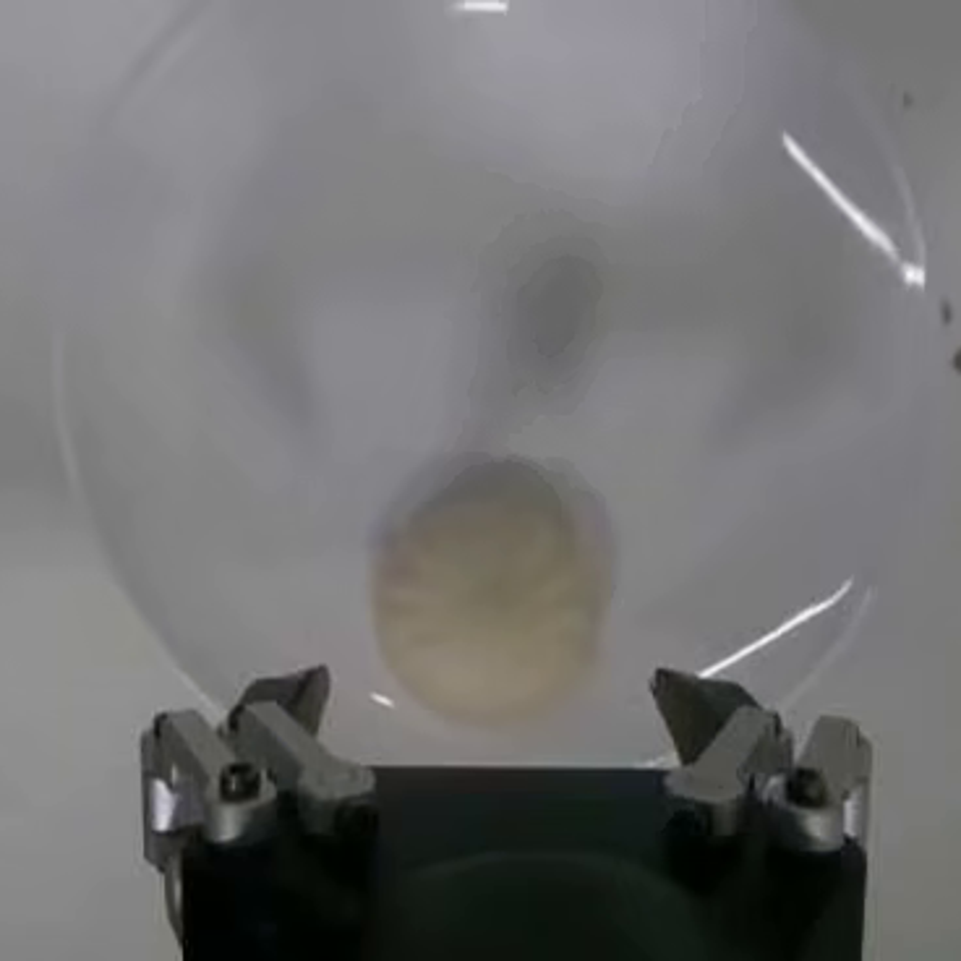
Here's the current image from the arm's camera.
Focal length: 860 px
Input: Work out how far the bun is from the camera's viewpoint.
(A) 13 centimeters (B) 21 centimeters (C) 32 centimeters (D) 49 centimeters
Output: C
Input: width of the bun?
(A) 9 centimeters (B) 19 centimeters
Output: A
